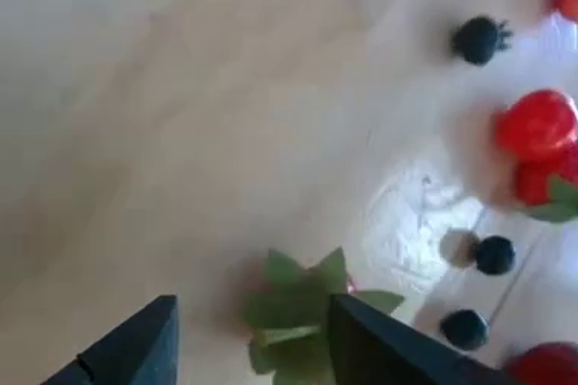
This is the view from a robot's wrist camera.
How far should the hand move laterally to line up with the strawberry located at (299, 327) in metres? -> right 0.010 m
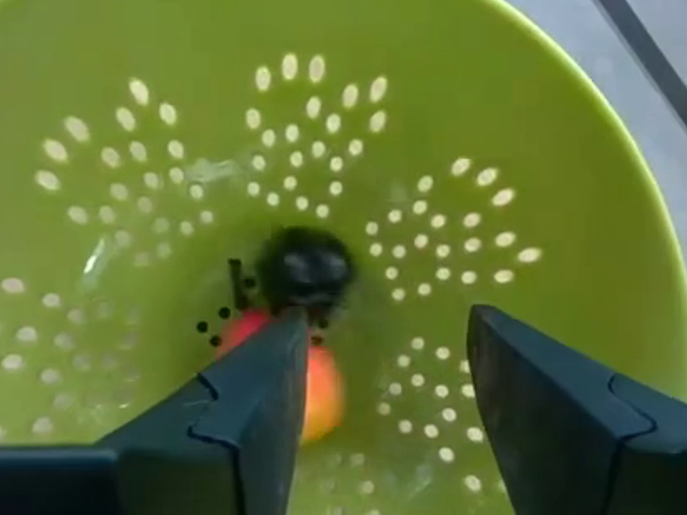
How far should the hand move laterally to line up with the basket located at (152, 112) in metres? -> left 0.055 m
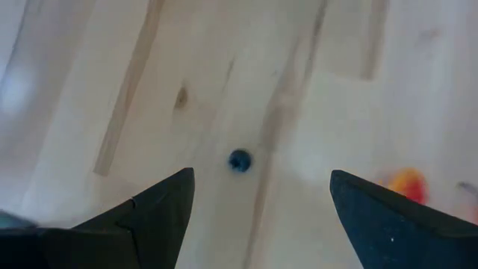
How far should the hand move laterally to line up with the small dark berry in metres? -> left 0.011 m
